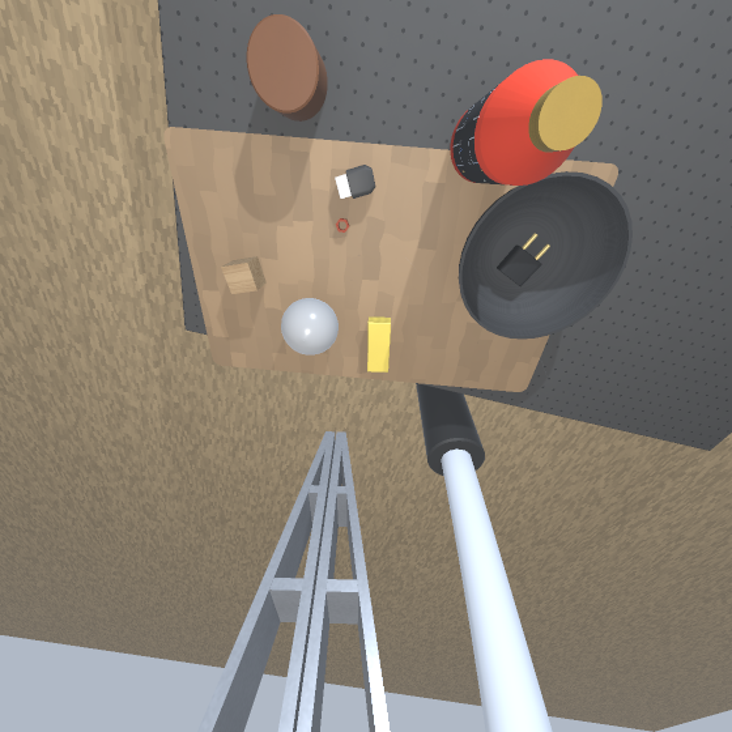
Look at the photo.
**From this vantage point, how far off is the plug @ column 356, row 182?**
30.0 centimetres, roughly.

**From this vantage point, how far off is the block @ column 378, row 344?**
38.8 centimetres, roughly.

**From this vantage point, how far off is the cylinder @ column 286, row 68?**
23.8 centimetres, roughly.

